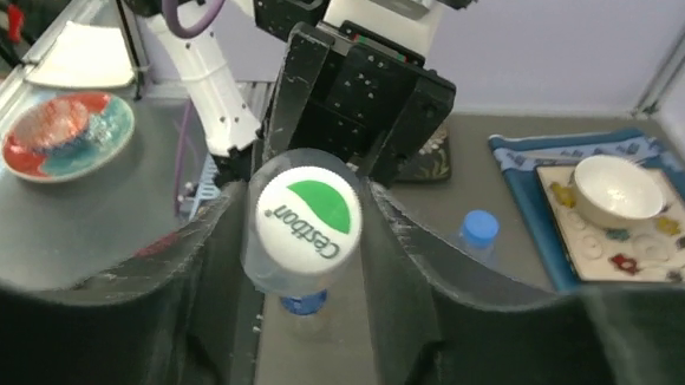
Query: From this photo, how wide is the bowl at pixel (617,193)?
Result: 0.122m
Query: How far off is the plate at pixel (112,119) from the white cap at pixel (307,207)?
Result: 0.791m
